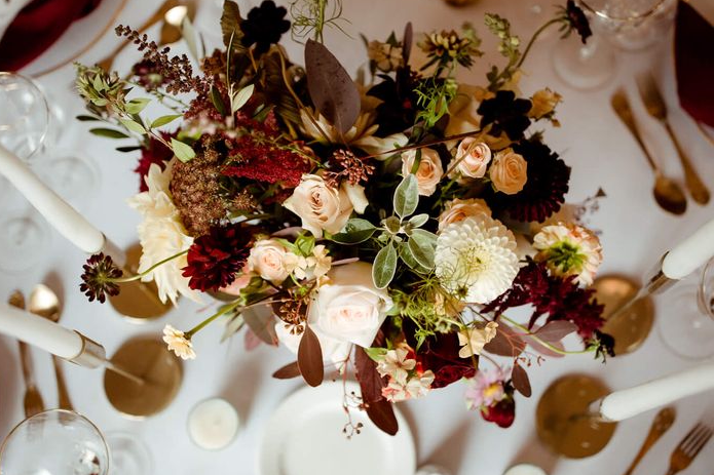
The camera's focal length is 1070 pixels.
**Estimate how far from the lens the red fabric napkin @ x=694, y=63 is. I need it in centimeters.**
Somewhere near 106.7 cm.

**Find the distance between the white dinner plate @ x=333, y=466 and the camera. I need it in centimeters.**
That's 102.4 cm.

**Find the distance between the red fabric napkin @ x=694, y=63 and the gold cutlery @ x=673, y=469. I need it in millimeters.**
Roughly 400 mm.

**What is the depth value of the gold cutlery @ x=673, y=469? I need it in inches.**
It's about 40.0 in away.

